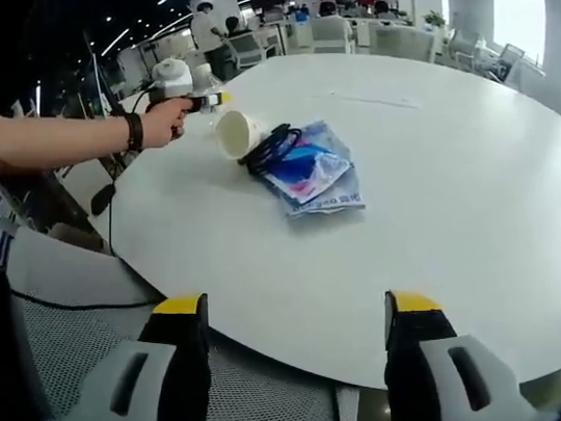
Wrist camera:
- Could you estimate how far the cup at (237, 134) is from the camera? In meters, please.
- About 0.319 meters from the camera.
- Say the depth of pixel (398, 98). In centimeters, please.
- It's 46.7 centimeters away.
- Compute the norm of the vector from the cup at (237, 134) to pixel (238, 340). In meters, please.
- Best guess: 0.282 meters.
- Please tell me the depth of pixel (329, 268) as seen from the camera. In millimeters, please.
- That's 244 millimeters.
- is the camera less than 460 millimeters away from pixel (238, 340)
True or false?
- true
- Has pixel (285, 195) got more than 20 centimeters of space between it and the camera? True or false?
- true
